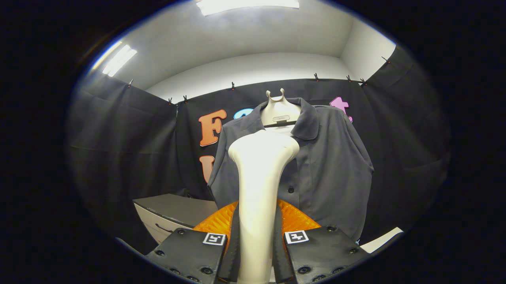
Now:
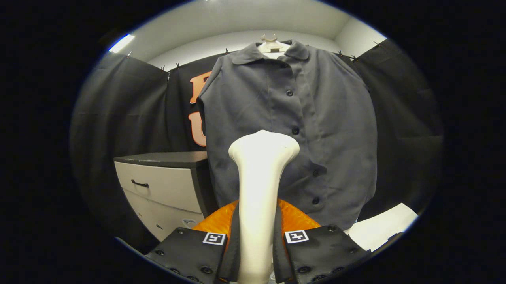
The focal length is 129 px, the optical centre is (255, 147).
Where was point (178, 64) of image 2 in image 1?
[185, 97]
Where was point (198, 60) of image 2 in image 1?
[205, 95]
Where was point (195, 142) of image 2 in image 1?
[207, 184]
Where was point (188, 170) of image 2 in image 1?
hidden
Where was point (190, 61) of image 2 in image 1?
[197, 95]
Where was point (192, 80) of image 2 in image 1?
[200, 120]
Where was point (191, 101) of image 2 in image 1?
[201, 143]
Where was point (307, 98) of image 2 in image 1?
[308, 191]
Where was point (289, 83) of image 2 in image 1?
[294, 175]
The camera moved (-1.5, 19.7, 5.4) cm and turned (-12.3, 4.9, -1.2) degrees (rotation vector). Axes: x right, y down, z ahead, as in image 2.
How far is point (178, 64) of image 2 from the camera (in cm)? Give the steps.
Same point in image 1: (185, 97)
Lens distortion: too large to triangulate
Estimated depth ≈ 110.9 cm
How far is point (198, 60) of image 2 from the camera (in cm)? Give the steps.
Same point in image 1: (205, 95)
Lens distortion: too large to triangulate
Estimated depth ≈ 107.1 cm
